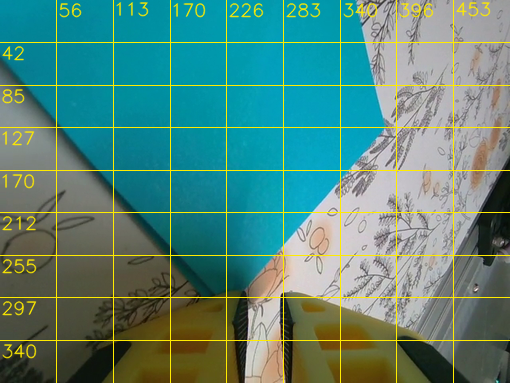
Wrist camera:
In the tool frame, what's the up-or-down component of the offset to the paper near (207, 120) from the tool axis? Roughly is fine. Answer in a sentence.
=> Aligning the fingers with the paper near (207, 120), as seen in the wrist camera, takes a vertical move of 55 millimeters up.
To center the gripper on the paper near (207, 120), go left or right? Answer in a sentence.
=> To center on the paper near (207, 120), the arm must translate left.
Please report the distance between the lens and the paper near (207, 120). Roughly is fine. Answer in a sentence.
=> The range from the camera to the paper near (207, 120) is 74 millimeters.
